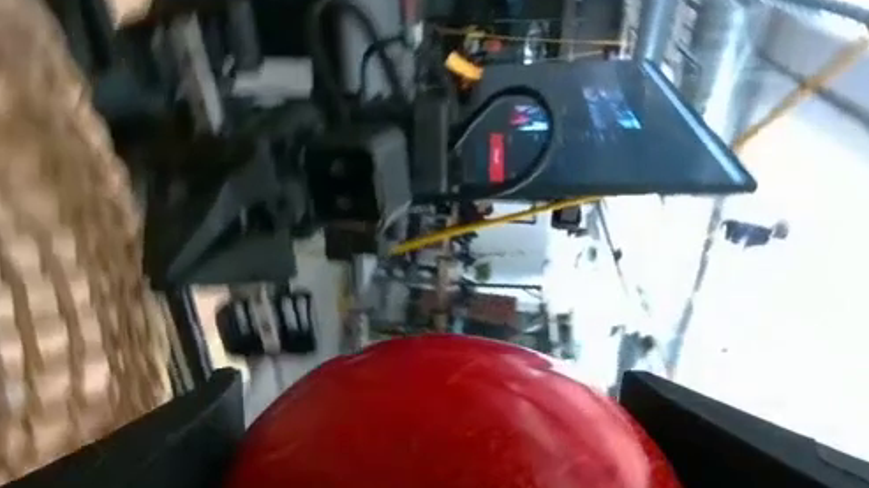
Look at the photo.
Q: How far from the camera would you say the red apple seen at 453,450 is, in cm?
A: 7.3
